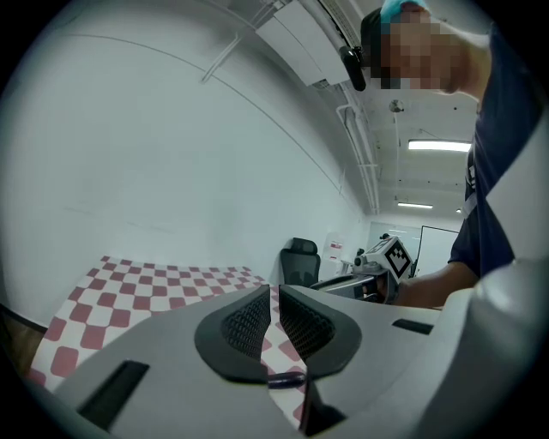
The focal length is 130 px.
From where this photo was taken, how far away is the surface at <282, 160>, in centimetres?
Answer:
It's 122.8 centimetres away.
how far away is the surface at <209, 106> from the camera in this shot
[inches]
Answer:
Around 27.0 inches.
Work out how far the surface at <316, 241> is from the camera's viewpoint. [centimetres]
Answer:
About 187.8 centimetres.
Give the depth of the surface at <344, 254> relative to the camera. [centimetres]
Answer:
The surface at <344, 254> sits about 311.3 centimetres away.
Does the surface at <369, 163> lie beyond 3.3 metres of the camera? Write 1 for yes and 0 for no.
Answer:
0
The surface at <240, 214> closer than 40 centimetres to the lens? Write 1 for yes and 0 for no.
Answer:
0
